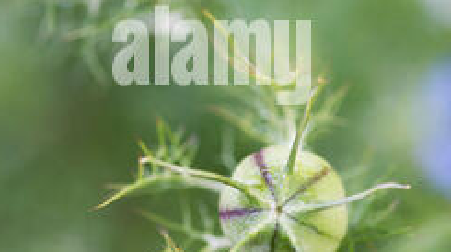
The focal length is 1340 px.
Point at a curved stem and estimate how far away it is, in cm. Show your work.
Location: (348, 199)
Endpoints: (282, 206), (409, 186)
Size in the image = sqrt((409 - 282)**2 + (206 - 186)**2) = 129 px
Physical size ~ 2.1 cm
Distance from the camera = focal length * physical size / size in the image = 1340 * 2.1 / 129 = 21.8 cm
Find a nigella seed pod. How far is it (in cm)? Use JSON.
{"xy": [284, 210], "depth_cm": 22.0}
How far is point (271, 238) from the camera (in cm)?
22.1
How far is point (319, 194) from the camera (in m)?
0.22
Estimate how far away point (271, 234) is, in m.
0.22
